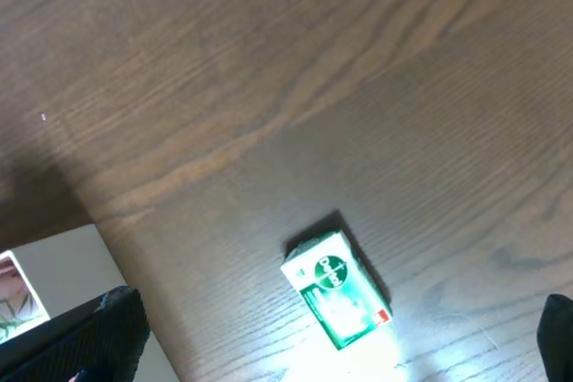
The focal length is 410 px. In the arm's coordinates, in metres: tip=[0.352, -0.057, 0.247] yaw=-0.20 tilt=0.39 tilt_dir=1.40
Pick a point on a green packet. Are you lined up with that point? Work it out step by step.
Green packet: at (328, 276)
Where the gripper would land: (341, 205)
Gap right in the image ≈ -0.010 m
Gap up in the image ≈ -0.054 m
Image right, in the arm's axes = (cos(yaw), sin(yaw)) = (cos(-0.20), sin(-0.20)) = (0.980, -0.199)
Image up, in the arm's axes = (-sin(yaw), cos(yaw)) = (0.199, 0.980)
Move = gap right × image right + gap up × image up = -0.010 × (0.980, -0.199) + (-0.054) × (0.199, 0.980) = (-0.021, -0.051) m
New position = tip + move = (0.352, -0.057) + (-0.021, -0.051) = (0.331, -0.108) m
Distance to move = √((-0.021)² + (-0.051)²) = 0.055 m
Lined up (within 0.02 m)? 0.055 ≥ 0.02, so no
